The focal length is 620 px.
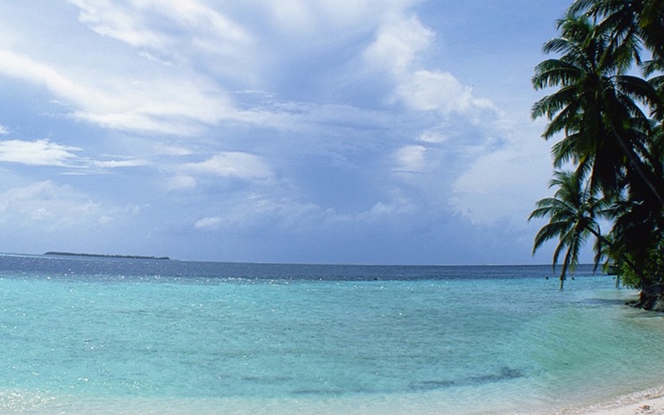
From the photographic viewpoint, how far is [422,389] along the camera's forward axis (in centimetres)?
1087

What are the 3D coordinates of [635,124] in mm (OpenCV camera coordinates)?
(11994, -3366, 25633)

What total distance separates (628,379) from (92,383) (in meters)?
9.34

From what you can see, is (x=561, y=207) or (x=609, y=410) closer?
(x=609, y=410)

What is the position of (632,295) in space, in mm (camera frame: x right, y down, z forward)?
(17737, 5108, 39072)

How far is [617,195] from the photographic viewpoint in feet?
92.9

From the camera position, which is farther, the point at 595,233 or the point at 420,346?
the point at 595,233

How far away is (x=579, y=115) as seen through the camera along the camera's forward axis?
2483 cm

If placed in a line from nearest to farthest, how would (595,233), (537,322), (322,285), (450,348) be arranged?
(450,348)
(537,322)
(595,233)
(322,285)

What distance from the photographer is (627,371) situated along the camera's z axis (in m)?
12.4

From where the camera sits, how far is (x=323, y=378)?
11.7 m

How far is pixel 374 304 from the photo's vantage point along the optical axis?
30.9 m

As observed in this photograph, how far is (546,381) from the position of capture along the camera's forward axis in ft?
38.1

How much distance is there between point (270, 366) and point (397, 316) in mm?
12419

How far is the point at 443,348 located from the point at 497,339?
2629 millimetres

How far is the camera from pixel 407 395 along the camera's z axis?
34.1 feet

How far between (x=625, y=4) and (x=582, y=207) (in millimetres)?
13181

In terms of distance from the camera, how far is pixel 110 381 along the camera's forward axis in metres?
10.8

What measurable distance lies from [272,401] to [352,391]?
151cm

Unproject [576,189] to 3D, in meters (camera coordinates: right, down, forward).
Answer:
(11.63, -0.91, 30.92)

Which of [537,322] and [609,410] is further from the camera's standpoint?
[537,322]

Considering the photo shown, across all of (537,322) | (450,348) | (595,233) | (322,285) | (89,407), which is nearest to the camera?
(89,407)

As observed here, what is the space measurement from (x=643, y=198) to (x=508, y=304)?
8232mm
